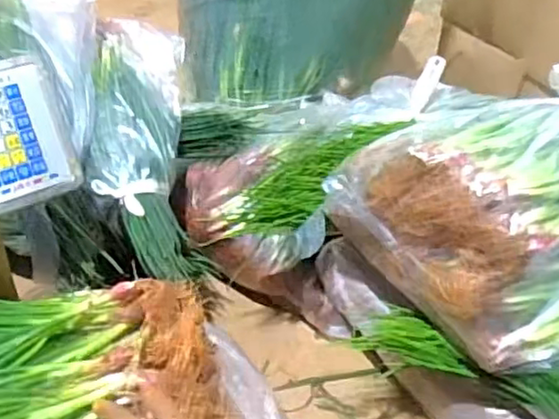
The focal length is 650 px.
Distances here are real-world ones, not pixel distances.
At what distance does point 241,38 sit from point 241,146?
0.799 feet

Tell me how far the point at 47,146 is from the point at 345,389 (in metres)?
0.578

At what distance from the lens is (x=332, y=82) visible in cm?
123.8

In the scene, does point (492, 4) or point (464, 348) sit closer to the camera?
point (464, 348)

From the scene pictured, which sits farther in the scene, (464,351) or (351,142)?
(351,142)

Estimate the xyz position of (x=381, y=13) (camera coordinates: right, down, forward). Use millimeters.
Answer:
(180, -360, 1216)

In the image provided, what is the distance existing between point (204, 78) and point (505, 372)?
761 millimetres

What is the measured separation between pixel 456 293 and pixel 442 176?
12.4cm

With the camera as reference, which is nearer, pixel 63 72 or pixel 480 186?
pixel 480 186

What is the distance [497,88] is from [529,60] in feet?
0.306

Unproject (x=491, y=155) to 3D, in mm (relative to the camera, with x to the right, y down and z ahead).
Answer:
(215, -57, 708)

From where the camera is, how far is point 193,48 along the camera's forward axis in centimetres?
122.4

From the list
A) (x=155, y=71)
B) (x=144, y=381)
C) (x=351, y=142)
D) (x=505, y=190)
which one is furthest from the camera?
(x=155, y=71)

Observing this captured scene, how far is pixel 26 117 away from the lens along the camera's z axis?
622 millimetres

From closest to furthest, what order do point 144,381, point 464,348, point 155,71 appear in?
point 144,381 → point 464,348 → point 155,71

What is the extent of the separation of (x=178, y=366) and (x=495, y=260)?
0.347 metres

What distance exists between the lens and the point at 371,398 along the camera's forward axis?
0.965m

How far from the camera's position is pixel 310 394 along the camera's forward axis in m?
0.968

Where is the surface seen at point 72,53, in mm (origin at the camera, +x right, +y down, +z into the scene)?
(-309, -232, 926)

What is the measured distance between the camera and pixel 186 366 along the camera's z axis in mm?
495

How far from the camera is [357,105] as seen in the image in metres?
1.059

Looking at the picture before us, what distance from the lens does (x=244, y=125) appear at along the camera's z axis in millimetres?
1046

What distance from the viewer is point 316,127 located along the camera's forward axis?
3.451 feet
